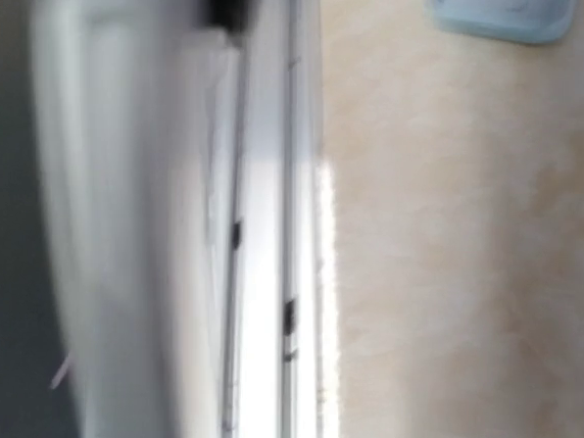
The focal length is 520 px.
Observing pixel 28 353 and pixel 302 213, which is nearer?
pixel 302 213

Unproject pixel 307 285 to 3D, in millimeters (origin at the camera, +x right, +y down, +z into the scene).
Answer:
(8, 31, 246)

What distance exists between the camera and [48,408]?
266 millimetres

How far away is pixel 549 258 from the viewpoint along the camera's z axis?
8.45 inches

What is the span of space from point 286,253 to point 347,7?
15.3 cm

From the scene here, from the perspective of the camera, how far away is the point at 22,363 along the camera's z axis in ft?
0.93

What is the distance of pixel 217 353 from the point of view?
0.24m

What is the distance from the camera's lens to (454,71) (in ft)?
0.85

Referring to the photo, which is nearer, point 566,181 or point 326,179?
point 566,181

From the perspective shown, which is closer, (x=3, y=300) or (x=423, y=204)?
(x=423, y=204)

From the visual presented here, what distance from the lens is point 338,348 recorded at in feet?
0.76

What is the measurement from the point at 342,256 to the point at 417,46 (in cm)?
12.3

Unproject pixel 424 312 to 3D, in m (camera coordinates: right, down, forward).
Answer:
(0.058, 0.041, 0.225)

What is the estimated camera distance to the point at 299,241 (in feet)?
0.83

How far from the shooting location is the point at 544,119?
0.773 ft

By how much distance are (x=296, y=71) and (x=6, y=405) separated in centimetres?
26.1

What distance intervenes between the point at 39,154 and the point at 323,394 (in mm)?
253

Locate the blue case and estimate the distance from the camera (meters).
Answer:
(511, 4), 0.261 meters
